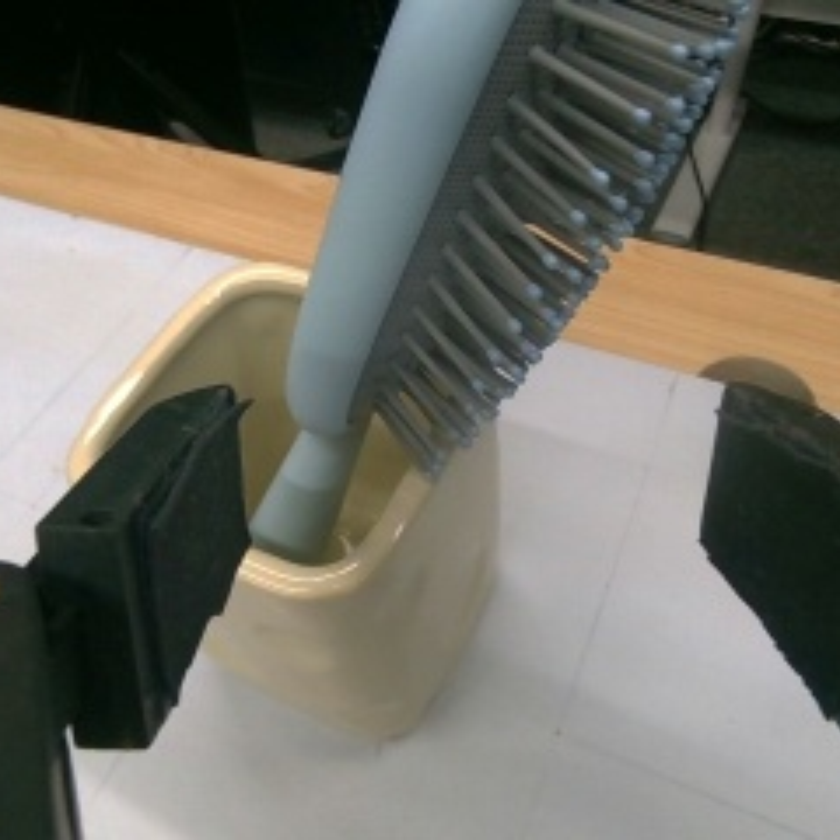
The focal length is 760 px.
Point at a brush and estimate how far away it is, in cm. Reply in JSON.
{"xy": [537, 99], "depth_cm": 10.2}
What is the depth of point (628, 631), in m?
0.241
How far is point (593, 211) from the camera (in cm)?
11.0
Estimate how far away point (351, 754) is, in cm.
22.6
